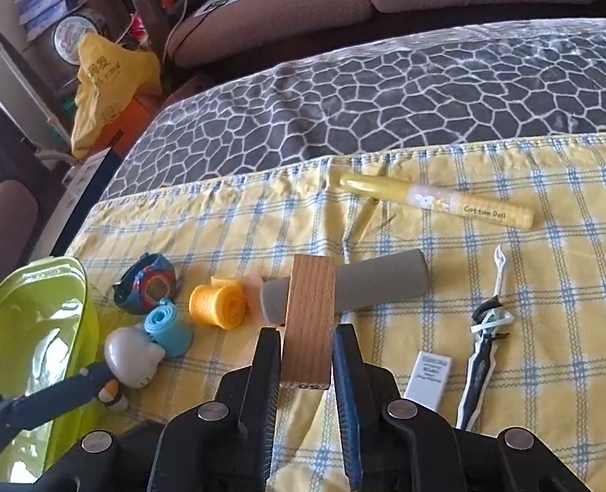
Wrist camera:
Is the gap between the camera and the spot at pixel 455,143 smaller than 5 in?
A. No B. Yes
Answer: A. No
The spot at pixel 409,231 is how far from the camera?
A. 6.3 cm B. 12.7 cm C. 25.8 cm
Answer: C. 25.8 cm
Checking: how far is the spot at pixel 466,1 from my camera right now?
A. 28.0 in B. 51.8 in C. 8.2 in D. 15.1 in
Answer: A. 28.0 in
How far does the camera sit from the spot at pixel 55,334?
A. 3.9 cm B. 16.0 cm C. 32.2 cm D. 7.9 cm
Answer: C. 32.2 cm
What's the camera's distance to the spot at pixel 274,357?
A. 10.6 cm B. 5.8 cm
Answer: A. 10.6 cm
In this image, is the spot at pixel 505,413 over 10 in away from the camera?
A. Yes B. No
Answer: B. No
